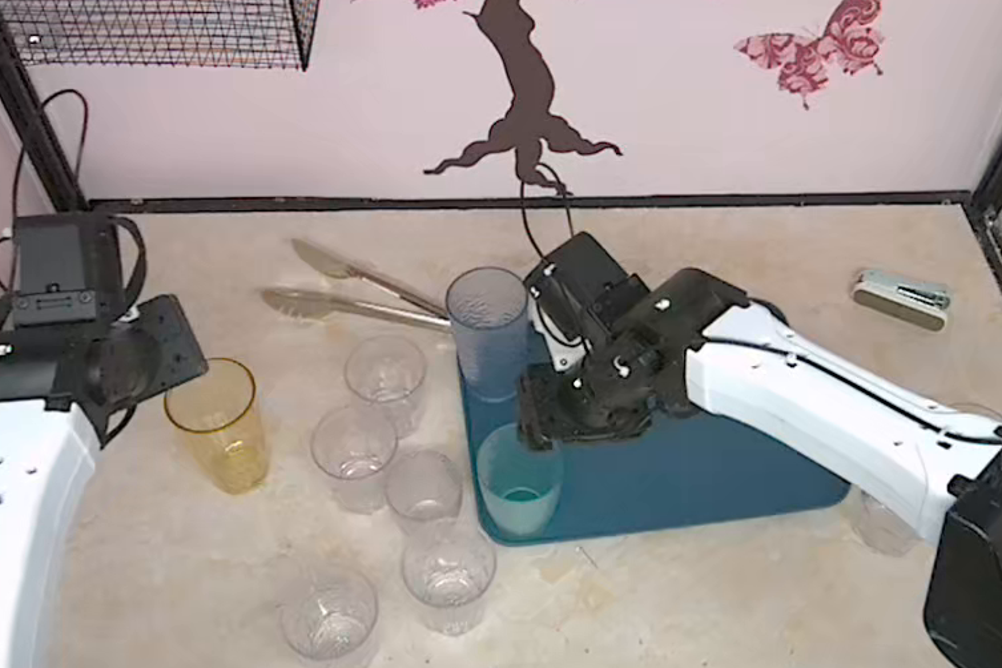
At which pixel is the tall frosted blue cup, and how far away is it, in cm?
(489, 305), 101.2 cm
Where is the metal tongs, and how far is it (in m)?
(367, 293), 1.137 m
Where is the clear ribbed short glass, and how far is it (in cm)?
(329, 616), 88.6 cm
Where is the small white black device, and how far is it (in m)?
(925, 305), 1.109 m
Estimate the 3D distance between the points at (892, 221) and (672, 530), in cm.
53.9
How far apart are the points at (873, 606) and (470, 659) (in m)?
0.386
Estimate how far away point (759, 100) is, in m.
1.171
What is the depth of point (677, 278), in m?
0.655
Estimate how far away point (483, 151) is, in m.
1.228
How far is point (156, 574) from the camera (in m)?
0.932
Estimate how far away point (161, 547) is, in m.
0.948
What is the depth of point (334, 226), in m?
1.216
